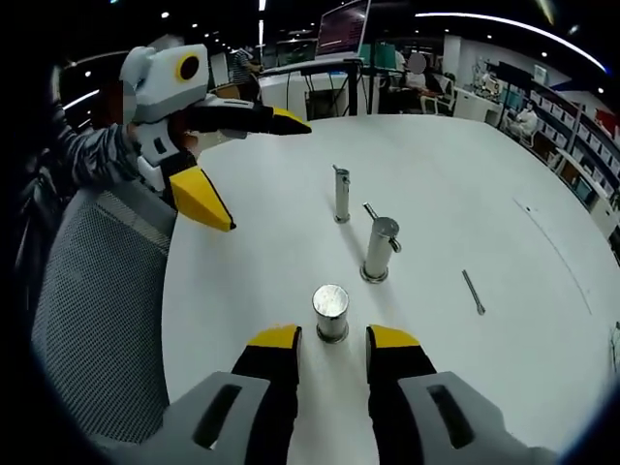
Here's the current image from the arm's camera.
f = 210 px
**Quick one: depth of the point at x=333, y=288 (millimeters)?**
111 millimeters

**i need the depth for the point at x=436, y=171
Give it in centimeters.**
30.4 centimeters

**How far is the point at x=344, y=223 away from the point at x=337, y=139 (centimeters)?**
24.9 centimeters

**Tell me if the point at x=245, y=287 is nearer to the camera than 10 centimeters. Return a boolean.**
false

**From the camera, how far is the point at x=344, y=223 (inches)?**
9.1 inches

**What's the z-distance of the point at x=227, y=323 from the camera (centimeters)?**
15.9 centimeters

